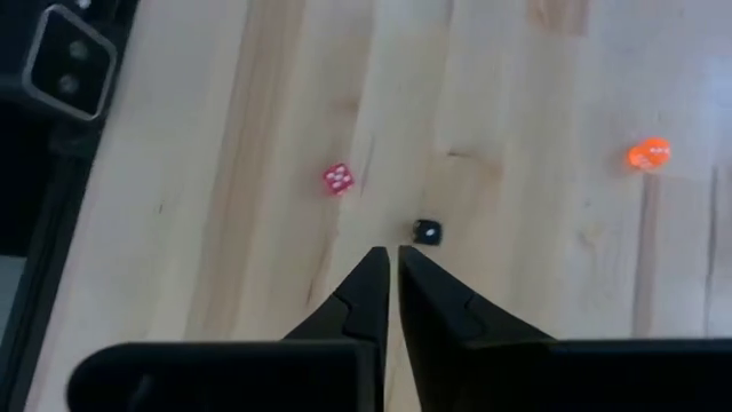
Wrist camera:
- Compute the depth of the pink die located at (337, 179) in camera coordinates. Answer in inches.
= 7.9
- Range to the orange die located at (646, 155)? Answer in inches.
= 8.5
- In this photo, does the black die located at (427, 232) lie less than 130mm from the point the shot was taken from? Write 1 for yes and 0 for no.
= 0
